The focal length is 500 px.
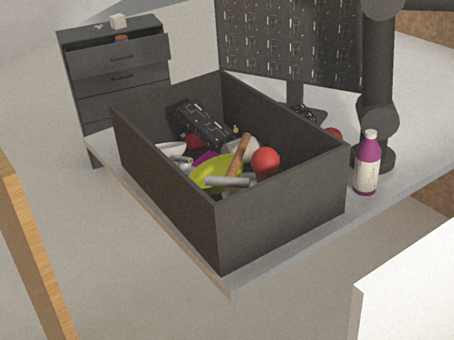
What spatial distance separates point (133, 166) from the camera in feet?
4.923

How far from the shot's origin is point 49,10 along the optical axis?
201.78 inches

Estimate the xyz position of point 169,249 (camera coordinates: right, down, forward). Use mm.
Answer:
(-293, 405, 2545)

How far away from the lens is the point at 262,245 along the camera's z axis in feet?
4.035

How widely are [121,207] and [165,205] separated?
1.550 metres

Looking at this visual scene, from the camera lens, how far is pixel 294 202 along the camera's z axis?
1.221 meters

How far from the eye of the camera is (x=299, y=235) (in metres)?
1.299

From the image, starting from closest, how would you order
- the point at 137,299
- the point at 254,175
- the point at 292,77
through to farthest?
1. the point at 254,175
2. the point at 292,77
3. the point at 137,299

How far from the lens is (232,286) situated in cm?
117.7

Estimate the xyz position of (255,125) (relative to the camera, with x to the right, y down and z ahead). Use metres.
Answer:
(0.088, -0.140, 1.584)

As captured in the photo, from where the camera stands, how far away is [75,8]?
17.976 ft

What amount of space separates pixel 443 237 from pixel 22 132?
3411 millimetres

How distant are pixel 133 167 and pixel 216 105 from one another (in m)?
0.381

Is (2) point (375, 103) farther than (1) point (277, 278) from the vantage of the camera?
No

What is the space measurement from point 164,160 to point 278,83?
3.110ft

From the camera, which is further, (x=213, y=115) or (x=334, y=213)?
(x=213, y=115)

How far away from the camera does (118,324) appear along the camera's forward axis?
2.185 meters
